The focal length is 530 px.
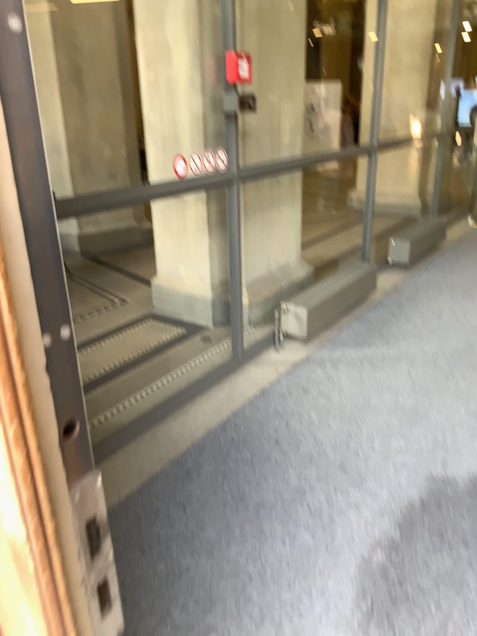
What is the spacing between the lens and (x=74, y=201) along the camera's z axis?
2.09 m

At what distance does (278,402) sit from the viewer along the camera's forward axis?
2.86 metres

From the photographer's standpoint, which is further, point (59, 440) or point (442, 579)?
point (442, 579)

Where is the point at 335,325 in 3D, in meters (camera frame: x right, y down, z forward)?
(0.70, 0.07, 3.83)

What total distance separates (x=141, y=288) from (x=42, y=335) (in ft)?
14.8

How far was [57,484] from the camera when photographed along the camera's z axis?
44 centimetres

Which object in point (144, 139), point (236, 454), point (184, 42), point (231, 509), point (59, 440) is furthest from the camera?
point (144, 139)

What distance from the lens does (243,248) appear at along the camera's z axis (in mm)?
3771

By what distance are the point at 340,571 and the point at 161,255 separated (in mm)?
2711

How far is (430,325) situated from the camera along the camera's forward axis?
3.81 metres

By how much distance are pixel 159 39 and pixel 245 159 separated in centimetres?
93

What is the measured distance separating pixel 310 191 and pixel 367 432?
273 centimetres

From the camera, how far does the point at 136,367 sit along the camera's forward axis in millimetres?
3309

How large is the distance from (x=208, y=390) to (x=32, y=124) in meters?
2.66

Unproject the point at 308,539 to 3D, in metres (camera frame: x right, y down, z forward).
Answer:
(0.25, 0.83, 1.95)

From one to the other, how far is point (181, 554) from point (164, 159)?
8.75 feet

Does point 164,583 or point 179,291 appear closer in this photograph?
point 164,583

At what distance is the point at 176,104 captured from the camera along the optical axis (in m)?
3.50

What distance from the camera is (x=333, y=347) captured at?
137 inches

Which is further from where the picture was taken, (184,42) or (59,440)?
(184,42)

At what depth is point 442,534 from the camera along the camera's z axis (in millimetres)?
1964

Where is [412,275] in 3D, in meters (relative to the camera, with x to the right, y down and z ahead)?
(1.63, -0.38, 4.97)

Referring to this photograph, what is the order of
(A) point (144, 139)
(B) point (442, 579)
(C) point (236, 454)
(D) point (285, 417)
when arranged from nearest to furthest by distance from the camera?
(B) point (442, 579) → (C) point (236, 454) → (D) point (285, 417) → (A) point (144, 139)
